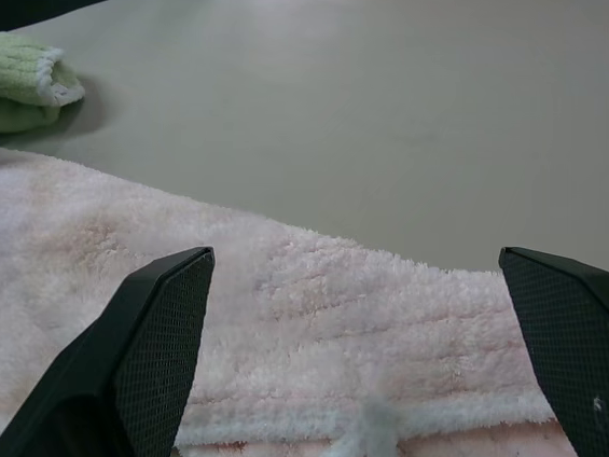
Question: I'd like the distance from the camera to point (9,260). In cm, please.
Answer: 19.4

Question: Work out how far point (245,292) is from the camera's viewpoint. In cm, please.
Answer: 17.1

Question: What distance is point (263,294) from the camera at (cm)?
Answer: 16.9

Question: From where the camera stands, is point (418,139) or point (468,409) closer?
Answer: point (468,409)

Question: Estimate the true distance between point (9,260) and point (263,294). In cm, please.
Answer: 12.1

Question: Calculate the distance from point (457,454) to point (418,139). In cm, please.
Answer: 19.6

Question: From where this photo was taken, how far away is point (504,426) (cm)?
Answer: 13.3

